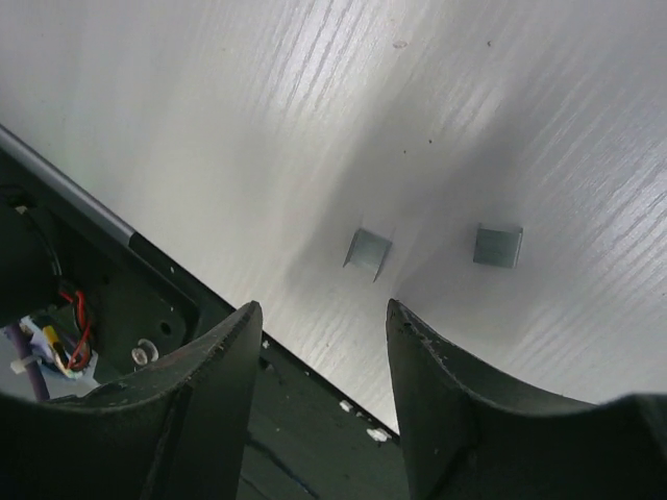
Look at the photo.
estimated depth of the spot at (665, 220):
107 mm.
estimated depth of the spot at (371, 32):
120 mm.
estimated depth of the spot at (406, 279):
145 mm.
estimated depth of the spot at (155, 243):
191 mm.
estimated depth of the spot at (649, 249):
111 mm.
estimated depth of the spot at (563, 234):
119 mm.
